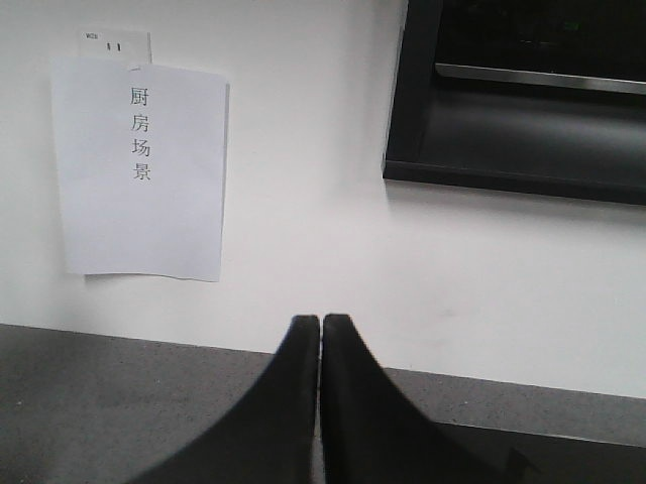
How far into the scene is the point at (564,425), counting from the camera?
669 mm
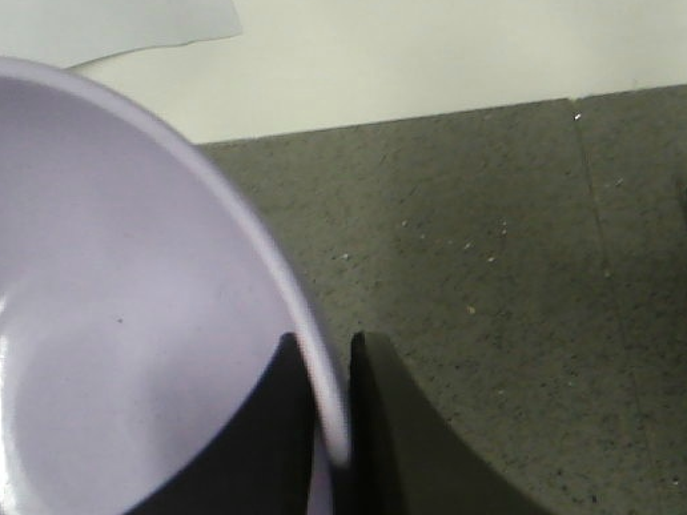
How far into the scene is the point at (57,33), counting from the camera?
524 mm
